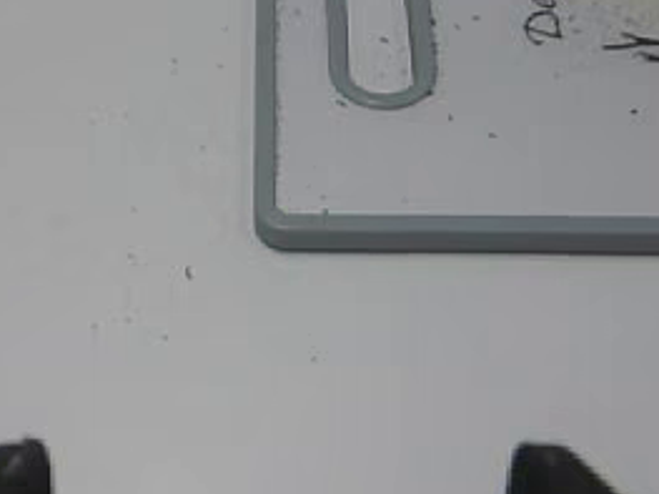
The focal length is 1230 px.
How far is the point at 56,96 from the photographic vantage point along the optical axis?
0.447 meters

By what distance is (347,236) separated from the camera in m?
0.408

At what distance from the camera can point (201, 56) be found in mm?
461

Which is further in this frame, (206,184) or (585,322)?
(206,184)

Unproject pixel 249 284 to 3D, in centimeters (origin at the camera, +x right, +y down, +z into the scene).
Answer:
(-2.6, 1.2, 40.2)

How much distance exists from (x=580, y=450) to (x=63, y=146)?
20.3cm

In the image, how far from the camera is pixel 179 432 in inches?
14.55

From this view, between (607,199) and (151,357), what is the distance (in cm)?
16.2

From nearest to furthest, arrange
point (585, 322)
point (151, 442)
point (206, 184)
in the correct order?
point (151, 442), point (585, 322), point (206, 184)

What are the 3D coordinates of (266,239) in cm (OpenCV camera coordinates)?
(-2.1, -0.3, 40.9)

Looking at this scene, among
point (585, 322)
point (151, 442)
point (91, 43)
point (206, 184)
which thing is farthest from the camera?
point (91, 43)

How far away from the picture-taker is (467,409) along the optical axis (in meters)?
0.379

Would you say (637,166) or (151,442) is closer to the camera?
(151,442)

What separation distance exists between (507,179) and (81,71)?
6.39 inches

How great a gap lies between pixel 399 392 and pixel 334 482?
0.119 feet

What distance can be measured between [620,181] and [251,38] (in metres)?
0.147

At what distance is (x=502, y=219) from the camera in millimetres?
413

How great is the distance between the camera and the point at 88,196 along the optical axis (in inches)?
16.55

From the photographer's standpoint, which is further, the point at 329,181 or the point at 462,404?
the point at 329,181

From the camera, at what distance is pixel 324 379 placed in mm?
383

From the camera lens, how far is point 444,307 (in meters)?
0.400

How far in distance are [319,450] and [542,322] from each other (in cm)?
8.5

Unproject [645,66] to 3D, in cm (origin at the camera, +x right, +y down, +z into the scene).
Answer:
(11.5, -6.6, 45.8)
